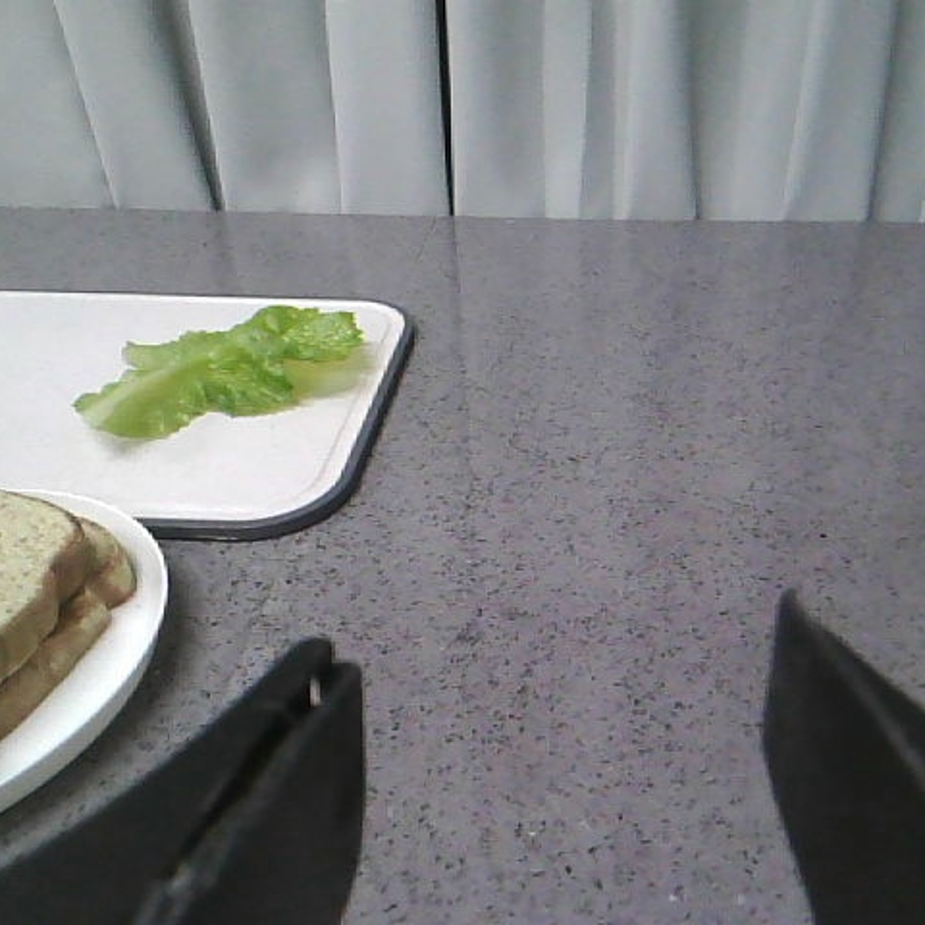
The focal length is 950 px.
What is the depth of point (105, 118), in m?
0.754
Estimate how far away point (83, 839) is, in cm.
7.3
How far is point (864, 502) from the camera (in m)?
0.450
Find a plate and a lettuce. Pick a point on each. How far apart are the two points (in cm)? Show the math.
Plate: at (106, 675), depth ≈ 34.2 cm
Lettuce: at (257, 367), depth ≈ 51.1 cm
Gap across the image ≈ 12.3 cm
Depth gap = 51.1 - 34.2 = 16.9 cm
Total distance = √(gap across the image² + depth gap²) = √(12.3² + 16.9²) = 20.9 cm
